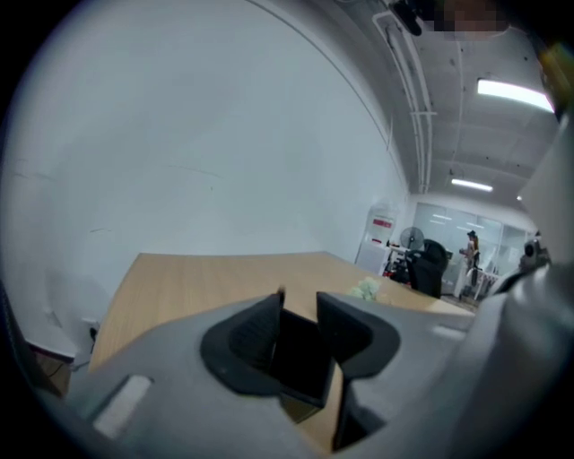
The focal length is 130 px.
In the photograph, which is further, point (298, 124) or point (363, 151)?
point (363, 151)

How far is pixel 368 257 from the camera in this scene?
1.340m

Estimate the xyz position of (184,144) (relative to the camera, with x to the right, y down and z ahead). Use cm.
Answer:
(-36.4, -28.0, 33.8)

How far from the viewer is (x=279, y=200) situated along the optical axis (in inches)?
25.09

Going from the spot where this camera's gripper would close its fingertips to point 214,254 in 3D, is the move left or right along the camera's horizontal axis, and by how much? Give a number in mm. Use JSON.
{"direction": "left", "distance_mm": 324}

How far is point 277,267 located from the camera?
53.3 centimetres

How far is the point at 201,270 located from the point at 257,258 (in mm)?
249

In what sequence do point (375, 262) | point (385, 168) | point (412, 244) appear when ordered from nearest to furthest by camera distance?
point (375, 262), point (385, 168), point (412, 244)

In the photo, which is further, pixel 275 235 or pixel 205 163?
pixel 275 235

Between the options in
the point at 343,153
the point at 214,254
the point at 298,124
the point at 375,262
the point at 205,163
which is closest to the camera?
the point at 205,163

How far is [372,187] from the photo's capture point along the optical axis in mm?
1336

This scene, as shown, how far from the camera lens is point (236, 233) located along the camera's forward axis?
0.540 m

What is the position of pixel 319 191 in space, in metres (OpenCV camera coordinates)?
(0.160, -0.225, 0.800)

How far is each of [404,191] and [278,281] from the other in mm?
4117

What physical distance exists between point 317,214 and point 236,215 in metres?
0.502

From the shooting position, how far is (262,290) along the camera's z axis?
35.8cm

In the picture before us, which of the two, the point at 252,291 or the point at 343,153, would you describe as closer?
the point at 252,291

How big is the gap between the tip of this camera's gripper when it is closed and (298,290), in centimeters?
32.6

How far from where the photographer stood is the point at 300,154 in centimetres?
64.6

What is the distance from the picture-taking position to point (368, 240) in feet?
4.565

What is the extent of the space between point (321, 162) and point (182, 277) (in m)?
0.844

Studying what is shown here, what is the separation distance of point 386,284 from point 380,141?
5.337 ft

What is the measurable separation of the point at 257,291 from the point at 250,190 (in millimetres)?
390

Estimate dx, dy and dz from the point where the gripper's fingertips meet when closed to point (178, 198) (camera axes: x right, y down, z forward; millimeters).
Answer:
(-397, -154, 261)

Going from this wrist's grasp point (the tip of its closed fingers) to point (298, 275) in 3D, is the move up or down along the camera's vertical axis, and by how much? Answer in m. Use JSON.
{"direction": "down", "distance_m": 0.128}

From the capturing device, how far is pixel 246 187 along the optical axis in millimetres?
521

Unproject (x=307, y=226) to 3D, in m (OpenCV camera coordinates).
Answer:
(0.082, -0.012, 0.804)
